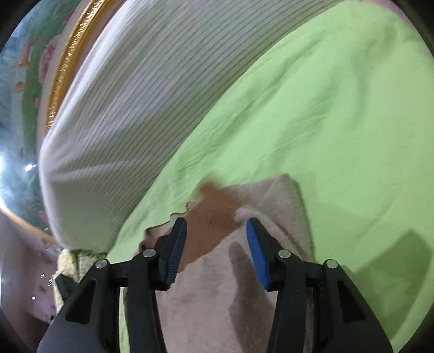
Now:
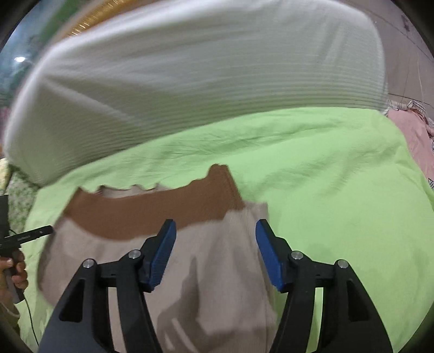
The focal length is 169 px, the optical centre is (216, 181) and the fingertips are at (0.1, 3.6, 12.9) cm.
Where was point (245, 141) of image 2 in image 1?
[241, 115]
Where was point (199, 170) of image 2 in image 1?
[216, 170]
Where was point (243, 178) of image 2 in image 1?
[256, 156]
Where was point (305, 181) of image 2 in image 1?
[323, 121]
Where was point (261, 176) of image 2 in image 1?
[271, 143]
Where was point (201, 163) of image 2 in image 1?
[215, 161]
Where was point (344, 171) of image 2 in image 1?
[360, 82]
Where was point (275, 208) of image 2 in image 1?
[304, 170]
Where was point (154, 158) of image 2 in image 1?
[174, 182]
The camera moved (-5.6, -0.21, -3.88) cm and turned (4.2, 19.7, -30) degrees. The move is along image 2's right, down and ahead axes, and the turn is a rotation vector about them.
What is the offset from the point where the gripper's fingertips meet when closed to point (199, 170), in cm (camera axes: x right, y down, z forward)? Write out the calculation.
Same point in image 1: (216, 170)
Lens distortion: small
With the camera's turn undone = (216, 170) rotated by (-4.2, -19.7, 30) degrees = (161, 168)
Parallax in x = 161 - 199 = -38 px
Pixels from centre = 161 - 216 = -55 px
Depth = (focal length × move right - pixels from centre × move ahead) / parallax = (169 × (-5.6) - (-55) × (-3.88)) / (-38) = (-946.4 - 213.4) / (-38) = -1159.8 / (-38) = 30.5 cm
Right of the camera ≈ -3.2 cm
Down from the camera ≈ -1.8 cm
From the fingertips = (right, down, depth) - fingertips = (-3.2, -1.8, 30.5) - (0.1, 3.6, 12.9) = (-3.3, -5.4, 17.6) cm
Between the fingers? no
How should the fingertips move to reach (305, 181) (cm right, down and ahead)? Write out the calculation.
Same point in image 1: (323, 121)
Lens distortion: too large to triangulate
Depth by eye ≈ 22.2 cm
Right of the camera ≈ 12.8 cm
Down from the camera ≈ 0.1 cm
From the fingertips = (right, down, depth) - fingertips = (12.8, 0.1, 22.2) - (0.1, 3.6, 12.9) = (12.7, -3.5, 9.3) cm
Between the fingers? no
